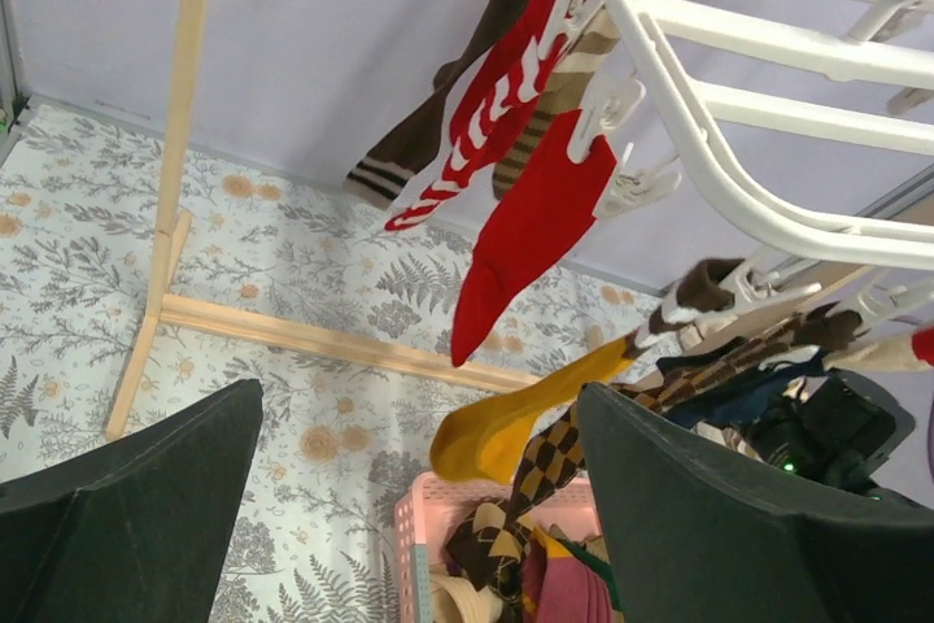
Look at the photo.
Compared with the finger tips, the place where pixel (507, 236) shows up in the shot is higher.
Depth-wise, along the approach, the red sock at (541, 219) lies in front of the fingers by 0.204 m.
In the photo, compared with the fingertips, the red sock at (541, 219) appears higher.
